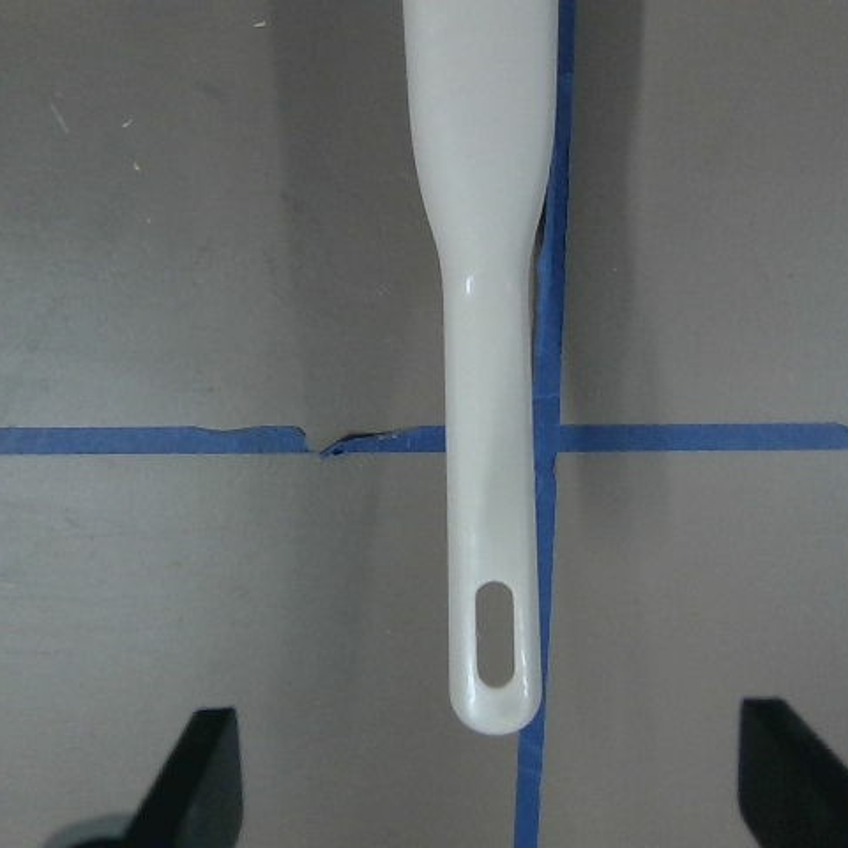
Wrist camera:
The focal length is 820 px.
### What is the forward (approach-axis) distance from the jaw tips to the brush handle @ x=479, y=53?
6.0 cm

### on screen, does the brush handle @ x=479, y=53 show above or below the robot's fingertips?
Above

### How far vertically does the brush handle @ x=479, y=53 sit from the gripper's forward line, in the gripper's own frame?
Up 14.6 cm

